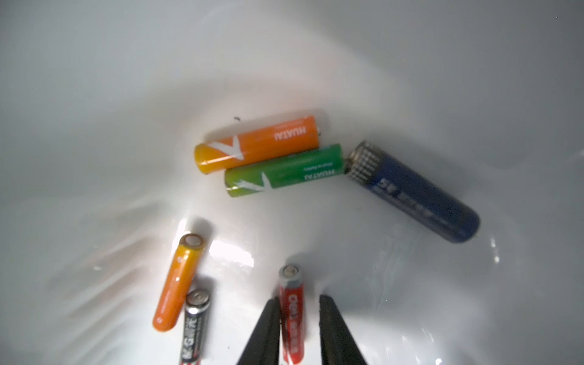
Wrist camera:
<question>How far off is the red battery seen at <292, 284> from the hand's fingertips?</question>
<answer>The gap is 1.7 cm.</answer>
